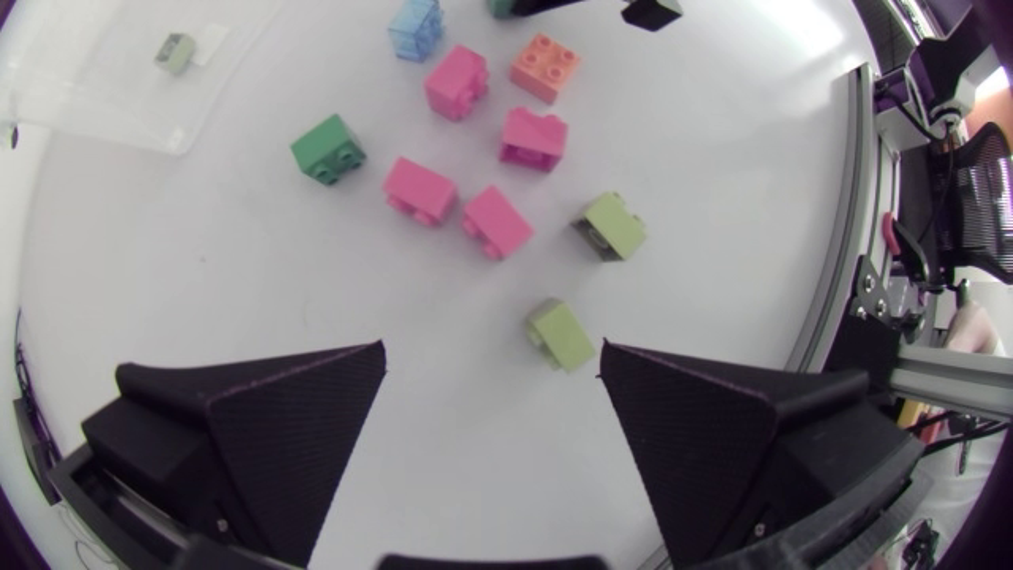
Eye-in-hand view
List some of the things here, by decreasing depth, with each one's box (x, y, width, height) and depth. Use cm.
1. orange toy brick: [510, 33, 69, 70]; 18.3 cm
2. pink toy brick: [424, 46, 65, 76]; 17.0 cm
3. light green toy brick: [573, 193, 73, 68]; 17.0 cm
4. pink toy brick: [500, 108, 68, 63]; 17.0 cm
5. translucent blue toy brick: [388, 0, 55, 62]; 16.9 cm
6. pink toy brick: [462, 185, 71, 75]; 16.8 cm
7. light green toy brick: [527, 299, 70, 73]; 16.7 cm
8. pink toy brick: [383, 157, 74, 69]; 16.7 cm
9. light green toy brick: [291, 114, 75, 71]; 16.5 cm

